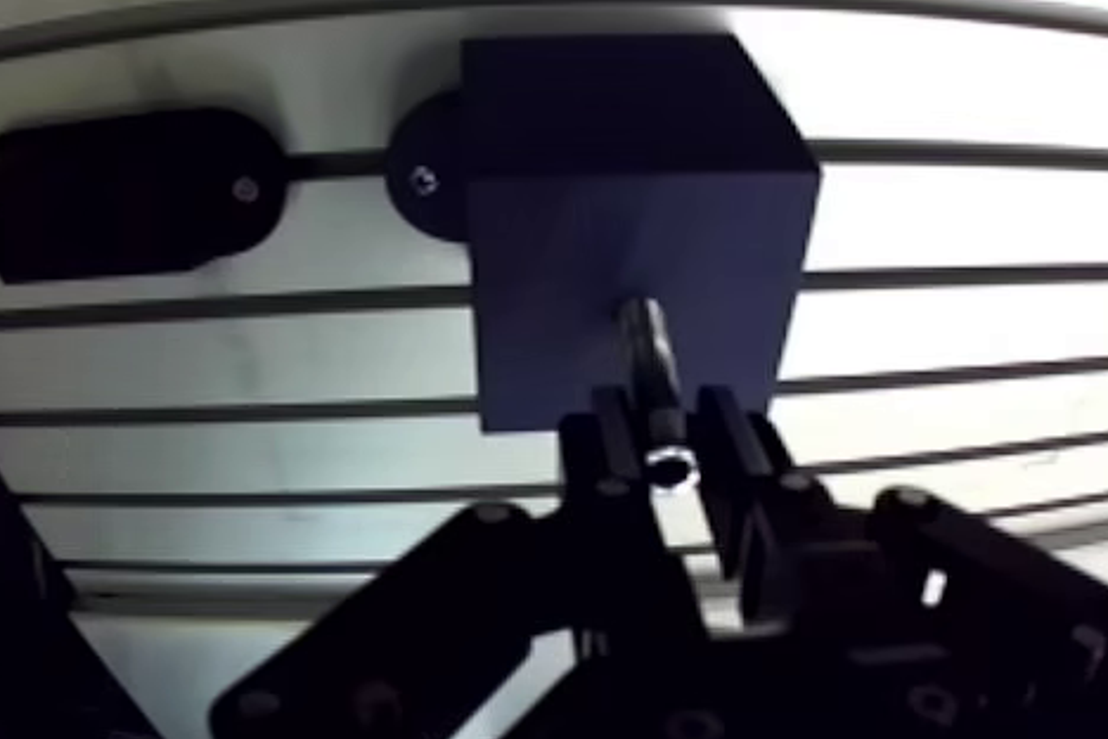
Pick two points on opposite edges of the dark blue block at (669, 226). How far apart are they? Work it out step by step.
Actual span ≈ 7.6 cm
Edges: (458, 237), (813, 220)
Span in the image = sqrt((813 - 458)^2 + (237 - 220)^2) = 355 px
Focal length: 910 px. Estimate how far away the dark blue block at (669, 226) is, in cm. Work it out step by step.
Depth = focal length * actual span / span in the image = 910 * 7.6 / 355 = 19.5 cm
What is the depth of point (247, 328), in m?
0.292
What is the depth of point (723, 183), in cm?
18.0
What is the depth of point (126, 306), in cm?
28.9
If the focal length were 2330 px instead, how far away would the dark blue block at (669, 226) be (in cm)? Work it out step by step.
Depth = focal length * actual span / span in the image = 2330 * 7.6 / 355 = 49.9 cm
